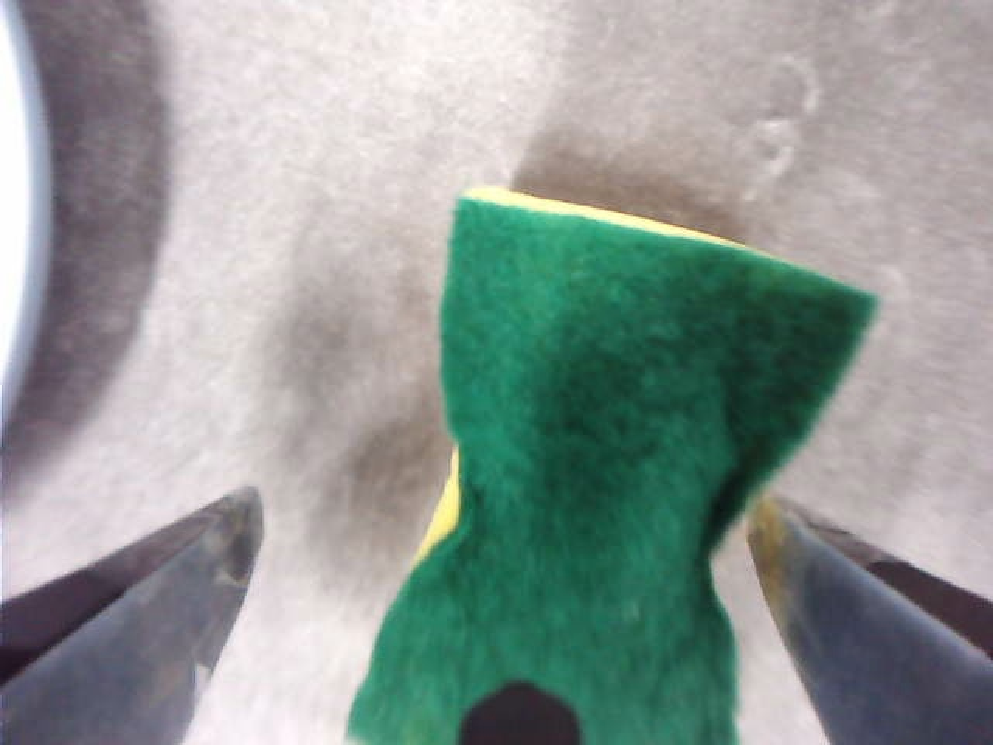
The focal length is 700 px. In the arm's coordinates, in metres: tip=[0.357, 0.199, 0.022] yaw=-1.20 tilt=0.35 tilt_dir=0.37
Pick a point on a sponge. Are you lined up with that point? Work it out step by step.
Sponge: at (640, 365)
Spot straight below the gripper: (508, 505)
Gap right in the picture ≈ 0.019 m
Gap up in the picture ≈ 0.028 m
Picture right, in the arm's axes = (cos(yaw), sin(yaw)) = (cos(-1.20), sin(-1.20)) = (0.362, -0.932)
Picture up, in the arm's axes = (-sin(yaw), cos(yaw)) = (0.932, 0.362)
Move = gap right · picture right + gap up · picture up = 0.019 · (0.362, -0.932) + 0.028 · (0.932, 0.362) = (0.033, -0.008) m
Target = tip + move = (0.357, 0.199) + (0.033, -0.008) = (0.390, 0.191) m
Distance to move = √(0.033² + (-0.008)²) = 0.034 m
Lined up (within 0.02 m)? 0.034 ≥ 0.02, so no
